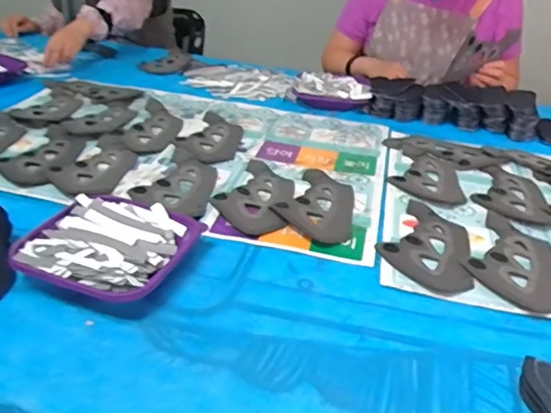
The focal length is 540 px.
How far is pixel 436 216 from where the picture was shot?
0.82 metres

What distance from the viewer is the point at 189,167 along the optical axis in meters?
0.88

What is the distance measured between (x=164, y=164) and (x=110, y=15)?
67.4 cm

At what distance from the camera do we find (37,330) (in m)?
0.55

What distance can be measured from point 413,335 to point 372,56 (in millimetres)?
1064

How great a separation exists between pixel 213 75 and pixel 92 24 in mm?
319

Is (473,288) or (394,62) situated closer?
(473,288)

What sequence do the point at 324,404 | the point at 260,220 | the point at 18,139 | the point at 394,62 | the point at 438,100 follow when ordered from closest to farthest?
1. the point at 324,404
2. the point at 260,220
3. the point at 18,139
4. the point at 438,100
5. the point at 394,62

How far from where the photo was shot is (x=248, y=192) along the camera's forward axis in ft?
2.72

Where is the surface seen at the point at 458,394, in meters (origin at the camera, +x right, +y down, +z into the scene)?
(0.180, 0.185, 0.536)

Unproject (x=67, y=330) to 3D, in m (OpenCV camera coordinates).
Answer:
(-0.219, 0.130, 0.553)

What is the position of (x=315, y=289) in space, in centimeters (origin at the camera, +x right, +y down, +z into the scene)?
(4.8, 10.1, 65.6)

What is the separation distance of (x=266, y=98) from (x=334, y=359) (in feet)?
2.64

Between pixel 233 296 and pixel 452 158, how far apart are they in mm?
572

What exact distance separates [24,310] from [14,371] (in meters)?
0.09

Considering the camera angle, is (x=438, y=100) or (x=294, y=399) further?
(x=438, y=100)

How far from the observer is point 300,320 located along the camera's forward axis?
60.8cm

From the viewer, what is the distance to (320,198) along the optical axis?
32.99 inches

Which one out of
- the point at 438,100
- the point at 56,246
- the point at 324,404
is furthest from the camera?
the point at 438,100

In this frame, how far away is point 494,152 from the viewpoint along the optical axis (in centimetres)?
105.4

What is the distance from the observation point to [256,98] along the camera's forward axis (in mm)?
1238

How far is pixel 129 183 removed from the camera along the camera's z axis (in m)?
0.82
